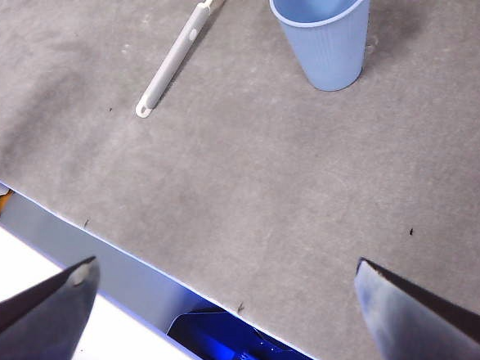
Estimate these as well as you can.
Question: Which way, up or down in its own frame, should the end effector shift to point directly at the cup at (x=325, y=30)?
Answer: Up.

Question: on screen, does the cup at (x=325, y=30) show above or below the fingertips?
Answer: Above.

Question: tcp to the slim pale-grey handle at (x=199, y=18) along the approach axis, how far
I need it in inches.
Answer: Roughly 15.7 inches.

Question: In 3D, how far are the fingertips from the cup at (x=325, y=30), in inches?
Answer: Roughly 9.2 inches.

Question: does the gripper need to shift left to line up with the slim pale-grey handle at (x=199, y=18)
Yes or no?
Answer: Yes.

